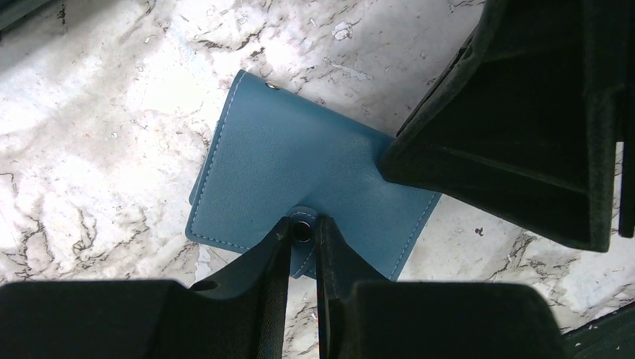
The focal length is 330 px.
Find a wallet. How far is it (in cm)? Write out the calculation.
Position in the image: (290, 164)
Edges: (209, 152), (420, 231)
Size in pixels = √((420 − 209)² + (231 − 152)²) = 225 px
Real size ≈ 10.2 cm
Depth = focal length × real size / size in pixels = 330 × 10.2 / 225 = 15.0 cm
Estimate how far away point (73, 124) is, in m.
0.154
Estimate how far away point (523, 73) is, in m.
0.077
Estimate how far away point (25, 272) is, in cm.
17.8
